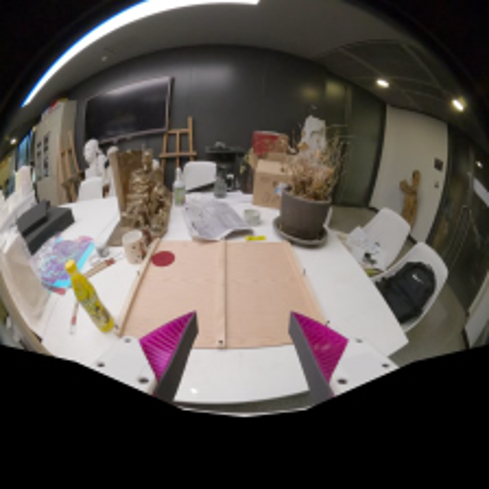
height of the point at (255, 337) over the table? Its height is 0.0 inches.
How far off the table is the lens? It's 17.3 inches up.
